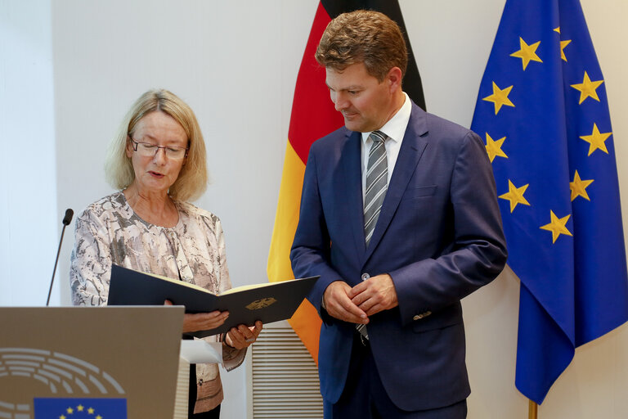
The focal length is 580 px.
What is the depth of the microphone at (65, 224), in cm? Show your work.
Edge pixels: (71, 208), (45, 304)
Physical span across the line of sight ≈ 28.2 cm
Span in pixels = √((71 - 45)² + (304 - 208)²) = 99 px
Distance = focal length × physical span / span in pixels = 580 × 28.2 / 99 = 165.2 cm
